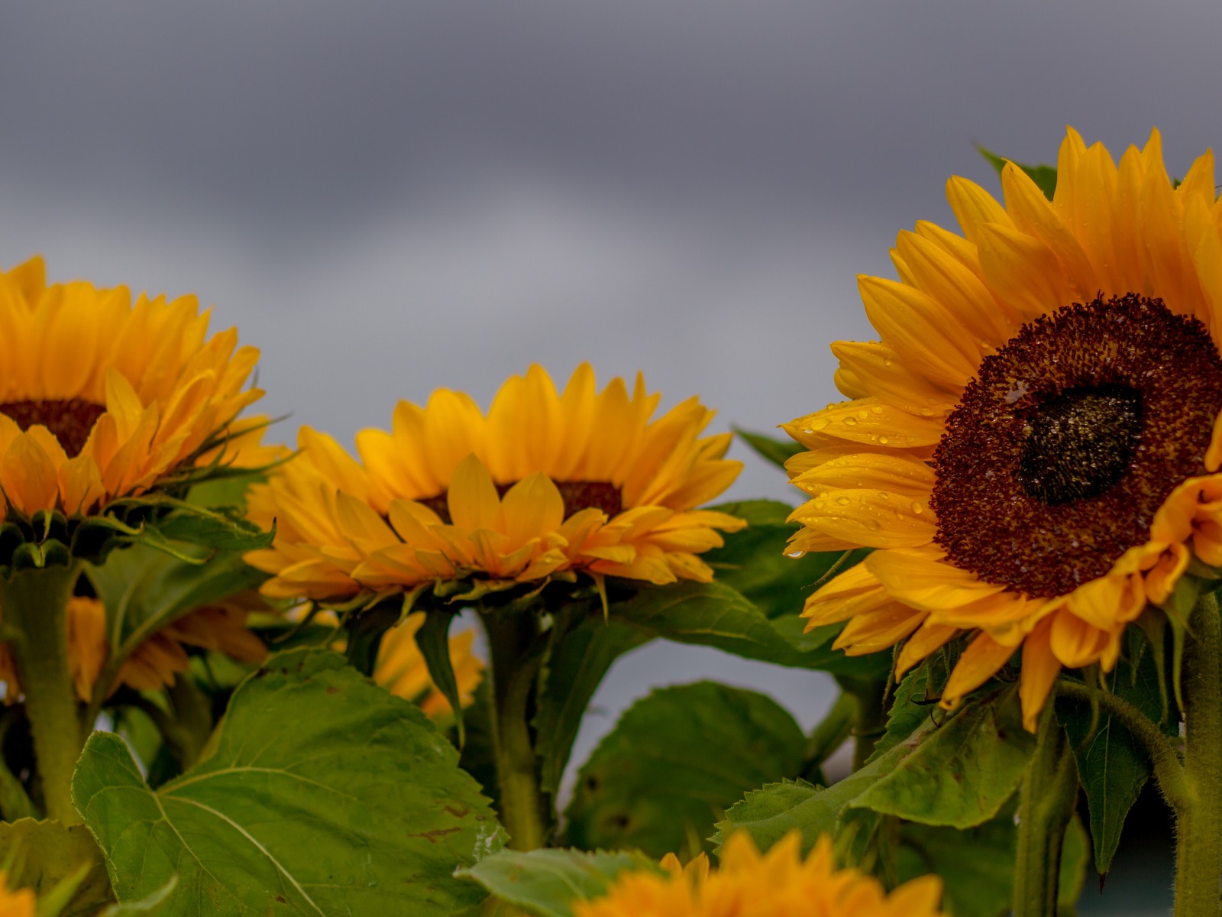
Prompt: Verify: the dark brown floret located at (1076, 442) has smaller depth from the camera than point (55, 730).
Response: yes

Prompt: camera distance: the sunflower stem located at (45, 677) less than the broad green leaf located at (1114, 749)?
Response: no

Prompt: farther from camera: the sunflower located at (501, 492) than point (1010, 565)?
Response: yes

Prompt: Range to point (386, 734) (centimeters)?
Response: 63.3

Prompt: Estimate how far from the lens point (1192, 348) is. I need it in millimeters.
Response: 518

